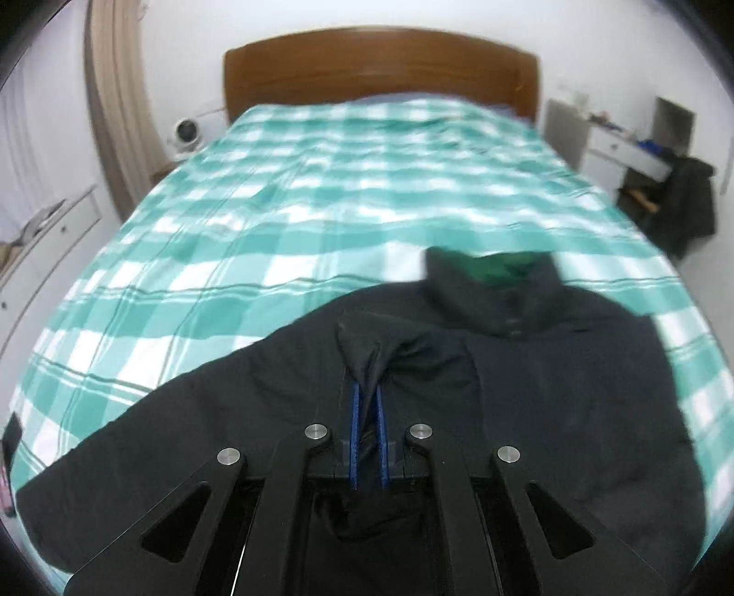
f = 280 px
Compared to the surface at (240, 337), how much farther from the lens is the surface at (302, 97)?
Options: 58.5 in | 36.1 in
36.1 in
Compared to the surface at (559, 219), how much farther from the lens is the surface at (584, 168)?
Options: 45.0 in | 23.1 in | 11.8 in | 6.1 in
23.1 in
Compared to the surface at (174, 308), how much farther from the lens is the surface at (555, 134)?
Options: 176.2 in | 36.6 in | 80.3 in
36.6 in
Straight-line distance, the surface at (174, 308) to the surface at (302, 97)?
Options: 57.4 in | 94.3 in
57.4 in
i need the depth for the surface at (597, 219)
Options: 12.4 in | 22.8 in
22.8 in
Estimate, in the real 3D scene, the distance from the surface at (559, 219) to the surface at (555, 134).
Options: 102.1 in | 54.9 in | 189.8 in | 352.9 in
54.9 in
The surface at (240, 337) from the surface at (584, 168), distance?
Options: 119.0 in | 72.9 in
72.9 in
